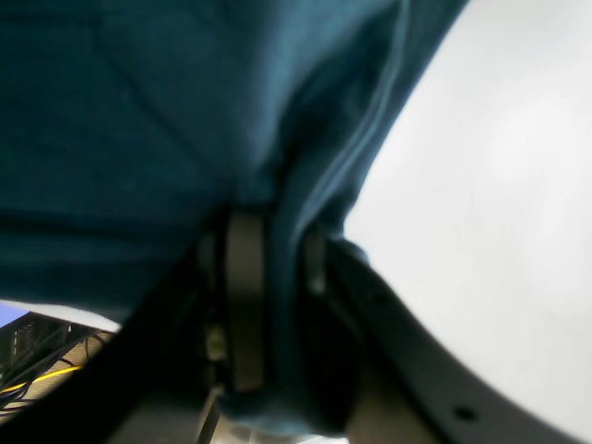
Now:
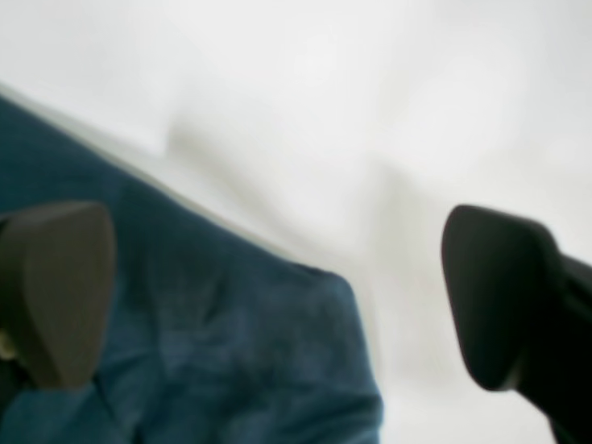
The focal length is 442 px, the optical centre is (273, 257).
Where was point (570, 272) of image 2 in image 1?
on the gripper
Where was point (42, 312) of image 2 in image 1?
on the gripper
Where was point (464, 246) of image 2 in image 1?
on the gripper
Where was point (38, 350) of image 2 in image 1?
on the gripper
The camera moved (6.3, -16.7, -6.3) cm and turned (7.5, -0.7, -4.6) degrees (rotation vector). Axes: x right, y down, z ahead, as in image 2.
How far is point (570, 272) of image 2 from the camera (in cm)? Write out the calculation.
In image 1: it moves with the camera, so can't triangulate
Estimated depth ≈ 6.5 cm
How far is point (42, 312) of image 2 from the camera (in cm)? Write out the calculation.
In image 1: it moves with the camera, so can't triangulate
Estimated depth ≈ 6.9 cm
